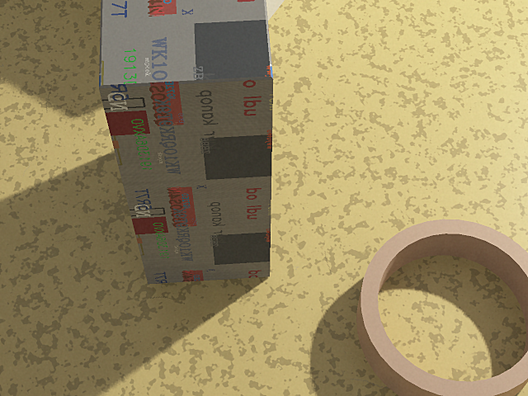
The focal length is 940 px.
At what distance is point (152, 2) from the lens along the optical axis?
35.2cm

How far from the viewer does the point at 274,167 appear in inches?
20.15

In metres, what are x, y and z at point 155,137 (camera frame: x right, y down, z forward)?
(-0.042, -0.023, 0.362)

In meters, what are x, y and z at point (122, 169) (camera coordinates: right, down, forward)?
(-0.057, -0.012, 0.380)

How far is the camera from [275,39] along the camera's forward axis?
1.826 feet

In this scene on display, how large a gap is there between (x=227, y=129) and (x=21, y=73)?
0.227 metres

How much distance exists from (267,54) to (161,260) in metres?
0.150

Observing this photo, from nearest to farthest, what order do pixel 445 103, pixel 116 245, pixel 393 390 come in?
pixel 393 390 → pixel 116 245 → pixel 445 103

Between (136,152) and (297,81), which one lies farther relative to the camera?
(297,81)

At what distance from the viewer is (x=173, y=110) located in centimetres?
34.8

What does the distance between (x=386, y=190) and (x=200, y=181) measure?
145 mm

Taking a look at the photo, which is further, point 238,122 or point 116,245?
point 116,245

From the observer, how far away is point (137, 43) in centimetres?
34.2

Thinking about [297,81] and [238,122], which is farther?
[297,81]

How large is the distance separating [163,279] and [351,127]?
0.454 feet

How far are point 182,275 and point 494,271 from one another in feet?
0.520

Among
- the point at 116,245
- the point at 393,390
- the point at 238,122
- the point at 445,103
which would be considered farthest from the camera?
the point at 445,103

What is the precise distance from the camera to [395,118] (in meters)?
0.528

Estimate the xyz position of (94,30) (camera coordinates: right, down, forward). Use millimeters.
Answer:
(-101, -100, 560)

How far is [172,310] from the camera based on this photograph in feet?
1.542

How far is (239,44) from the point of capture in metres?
0.342

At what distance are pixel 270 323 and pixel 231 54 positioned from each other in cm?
17.1

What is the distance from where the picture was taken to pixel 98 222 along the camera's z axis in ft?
1.623
